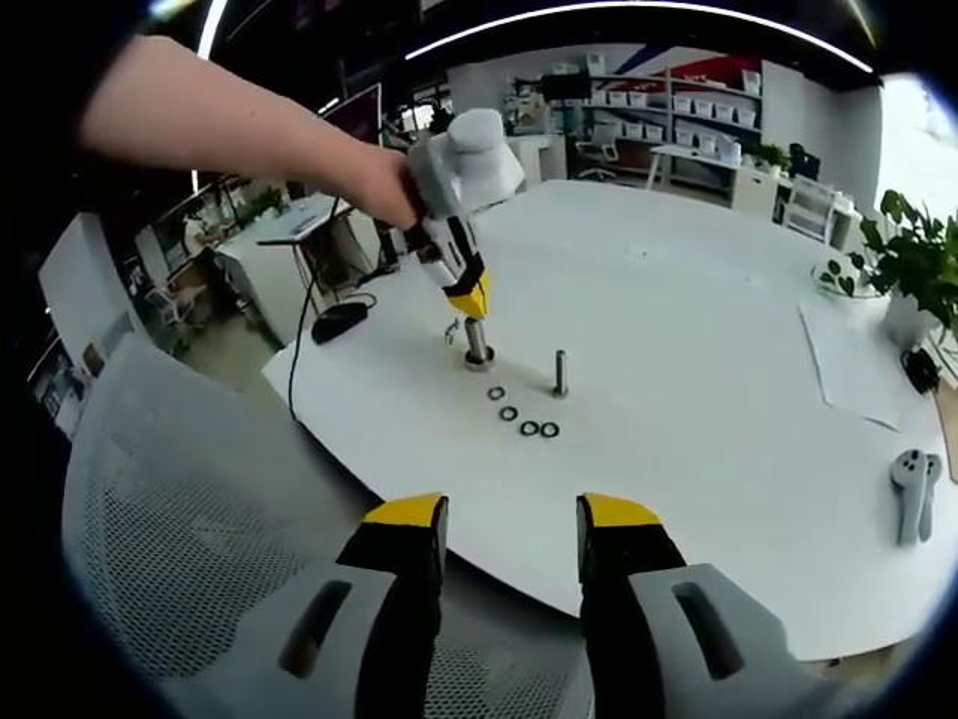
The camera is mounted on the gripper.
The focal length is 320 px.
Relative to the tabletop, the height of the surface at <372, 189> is 23.8 cm.
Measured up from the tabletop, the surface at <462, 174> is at 23.5 cm.
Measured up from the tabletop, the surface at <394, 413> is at 0.0 cm.
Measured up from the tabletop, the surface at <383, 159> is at 25.9 cm.
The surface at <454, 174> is 23.5 cm above the tabletop.
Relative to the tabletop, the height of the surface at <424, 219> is 20.1 cm.
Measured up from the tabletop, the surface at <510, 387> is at 0.0 cm.
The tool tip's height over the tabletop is 14.2 cm.
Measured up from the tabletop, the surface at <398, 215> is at 21.0 cm.
